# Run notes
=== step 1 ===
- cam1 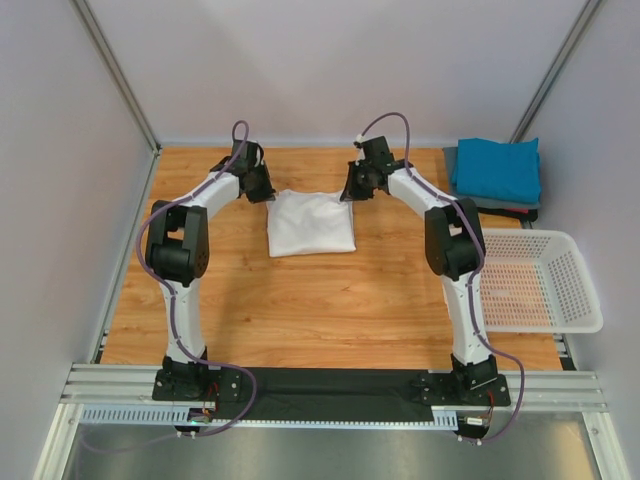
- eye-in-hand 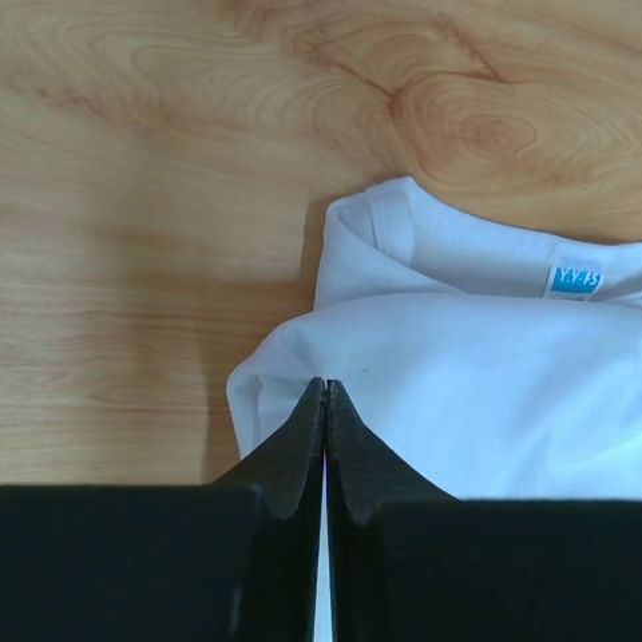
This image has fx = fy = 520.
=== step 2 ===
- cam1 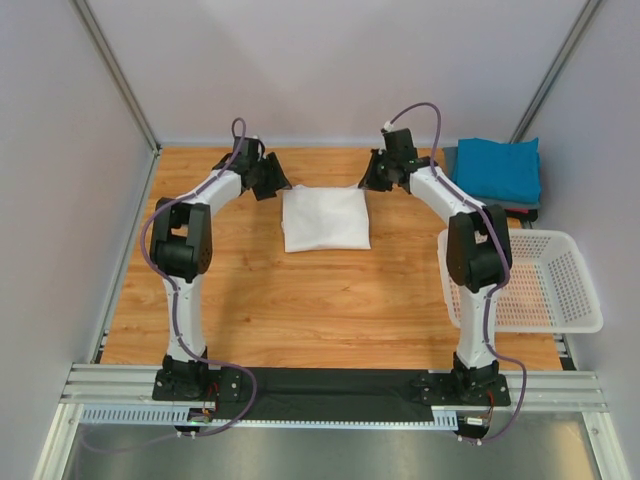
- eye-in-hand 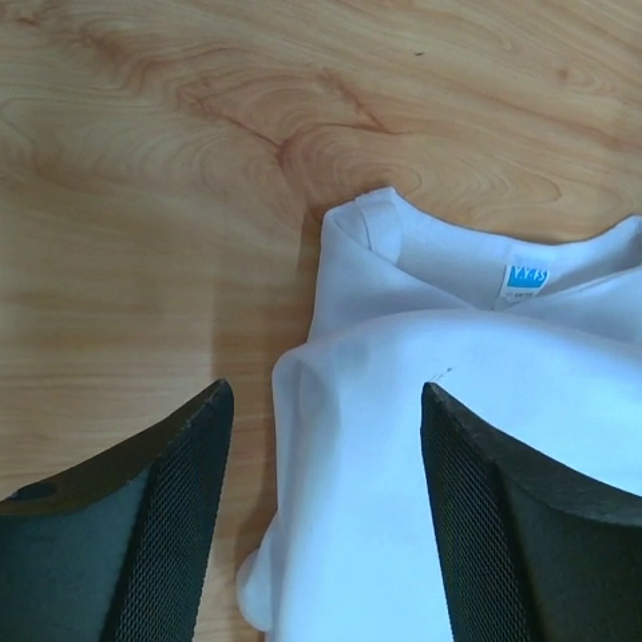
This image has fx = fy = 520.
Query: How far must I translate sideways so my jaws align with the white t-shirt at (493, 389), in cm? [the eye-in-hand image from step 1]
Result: right: 5.9 centimeters
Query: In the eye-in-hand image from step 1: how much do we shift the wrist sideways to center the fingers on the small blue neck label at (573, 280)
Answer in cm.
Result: right: 10.3 centimeters
